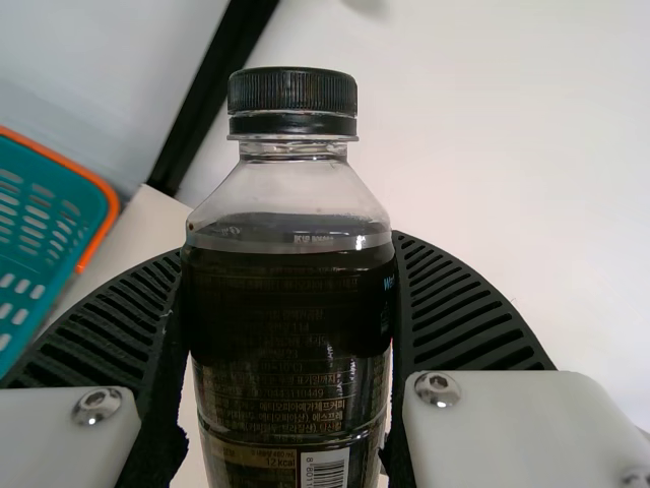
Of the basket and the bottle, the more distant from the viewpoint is the basket.
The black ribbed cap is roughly 1.6 centimeters across.
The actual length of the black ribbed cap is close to 3.5 centimeters.
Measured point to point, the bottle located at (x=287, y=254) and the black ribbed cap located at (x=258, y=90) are 4.2 centimeters apart.
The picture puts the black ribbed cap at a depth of 10.0 centimeters.
